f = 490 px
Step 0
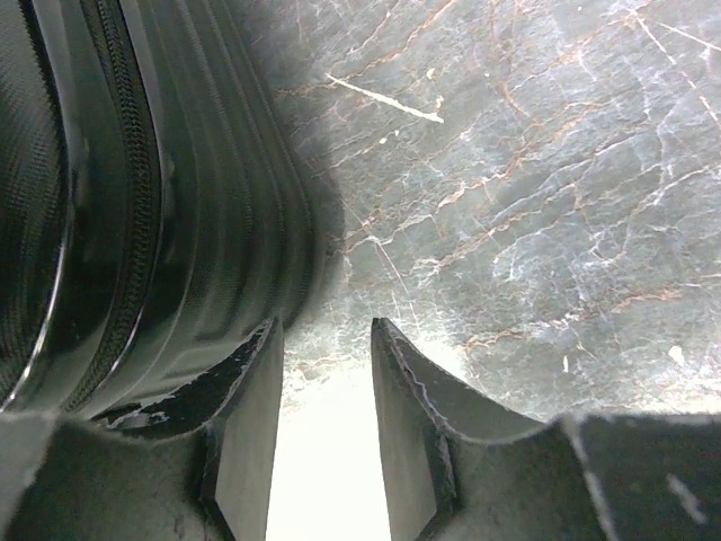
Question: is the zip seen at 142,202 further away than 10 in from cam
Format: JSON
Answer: {"result": false}

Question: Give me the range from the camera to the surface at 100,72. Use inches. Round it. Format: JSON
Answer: {"result_in": 5}

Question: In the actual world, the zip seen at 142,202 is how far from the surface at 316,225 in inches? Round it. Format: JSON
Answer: {"result_in": 5}

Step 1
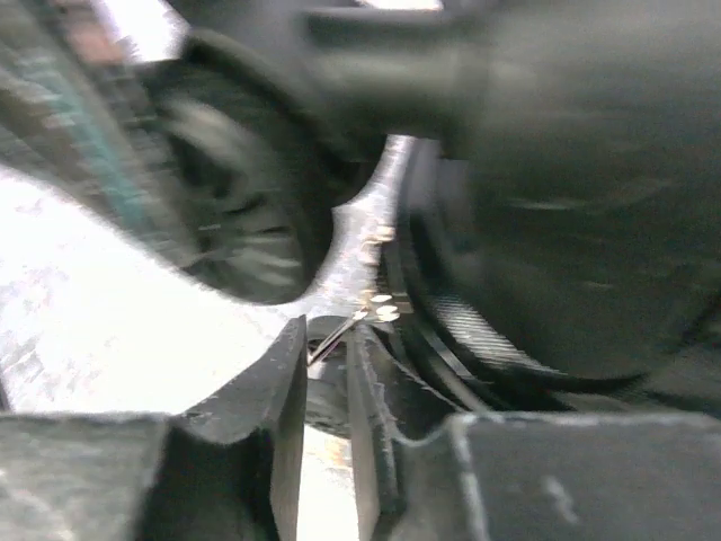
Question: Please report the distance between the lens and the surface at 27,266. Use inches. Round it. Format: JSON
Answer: {"result_in": 14}

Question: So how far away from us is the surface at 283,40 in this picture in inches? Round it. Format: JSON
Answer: {"result_in": 3}

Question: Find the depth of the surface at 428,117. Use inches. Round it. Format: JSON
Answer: {"result_in": 3}

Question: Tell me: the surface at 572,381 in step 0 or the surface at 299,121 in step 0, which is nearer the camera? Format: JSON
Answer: {"result": "surface at 572,381 in step 0"}

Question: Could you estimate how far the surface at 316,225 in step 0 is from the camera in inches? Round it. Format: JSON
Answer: {"result_in": 9}

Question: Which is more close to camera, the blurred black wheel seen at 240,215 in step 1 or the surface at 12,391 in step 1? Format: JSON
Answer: {"result": "blurred black wheel seen at 240,215 in step 1"}

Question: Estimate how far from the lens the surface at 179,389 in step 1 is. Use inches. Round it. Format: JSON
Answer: {"result_in": 11}

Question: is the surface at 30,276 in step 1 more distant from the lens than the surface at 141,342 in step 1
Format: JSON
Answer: {"result": true}

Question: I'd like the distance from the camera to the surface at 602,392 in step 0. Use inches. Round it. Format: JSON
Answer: {"result_in": 7}

